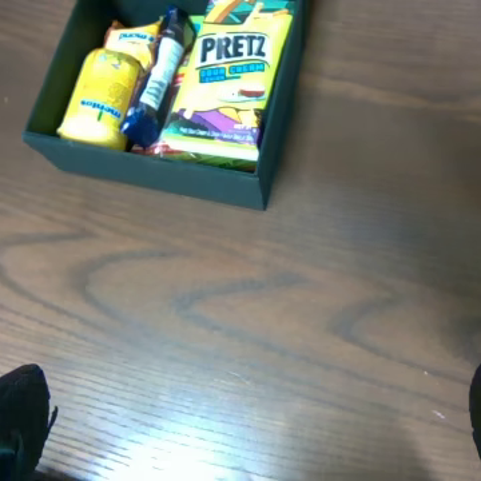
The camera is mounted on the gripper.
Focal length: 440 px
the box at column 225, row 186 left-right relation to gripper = left
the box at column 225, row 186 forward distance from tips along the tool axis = 26.7 centimeters
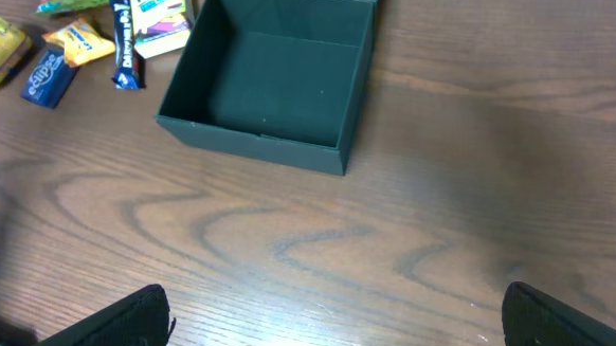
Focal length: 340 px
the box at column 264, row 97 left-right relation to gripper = left
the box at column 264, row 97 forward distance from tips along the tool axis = 37.1 centimeters
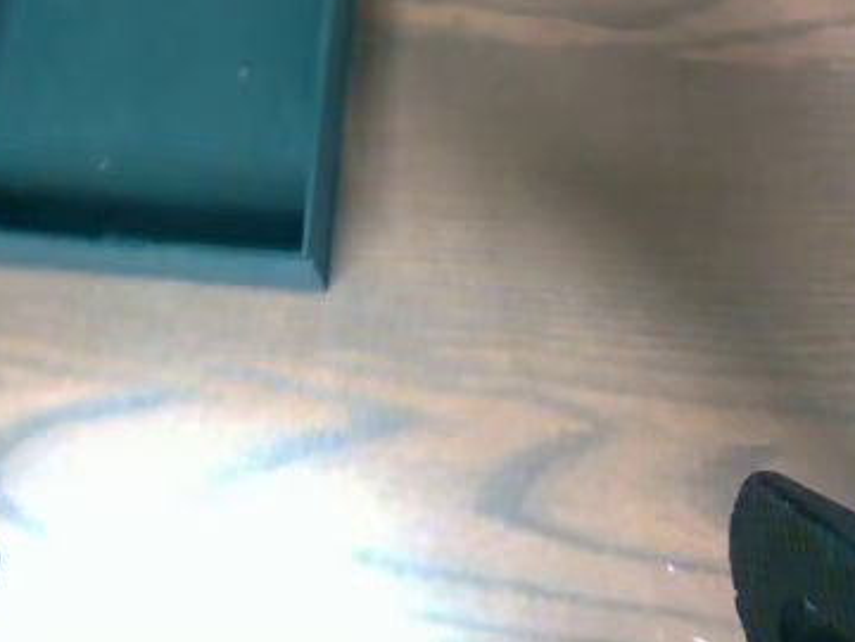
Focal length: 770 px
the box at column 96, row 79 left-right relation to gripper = left
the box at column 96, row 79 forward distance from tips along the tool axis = 30.8 centimeters
